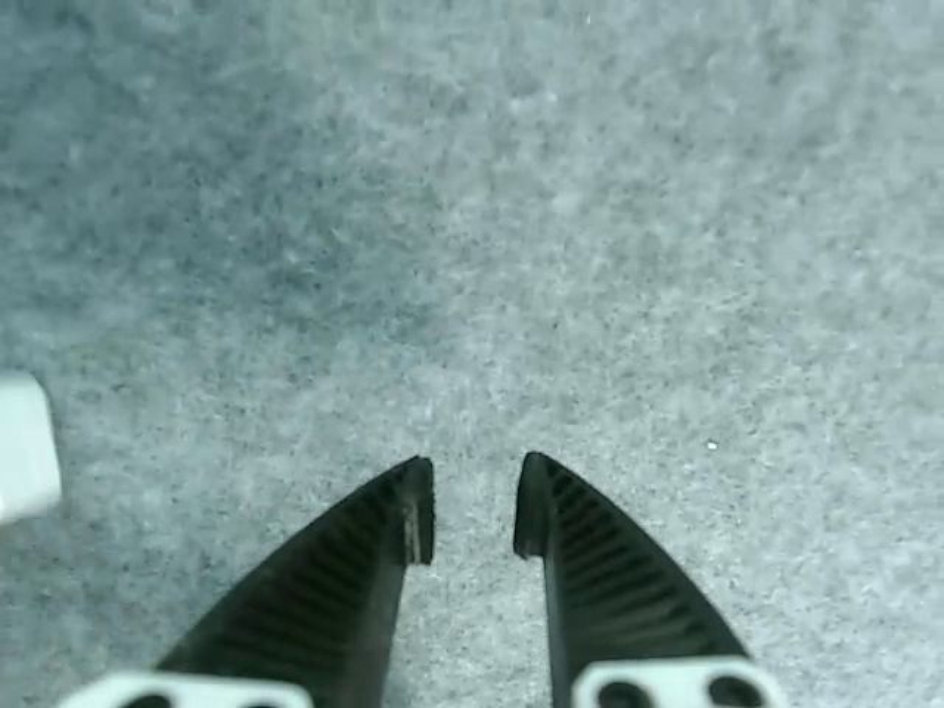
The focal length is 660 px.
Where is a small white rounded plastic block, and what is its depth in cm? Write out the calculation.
Pixel: (22, 441)
Opposite edges: (30, 375), (30, 515)
Apparent span = 515 - 375 = 140 px
Actual span ~ 3.3 cm
Depth = focal length * actual span / apparent span = 660 * 3.3 / 140 = 15.6 cm
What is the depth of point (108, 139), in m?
0.140
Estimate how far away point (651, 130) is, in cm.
14.3
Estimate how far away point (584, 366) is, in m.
0.158
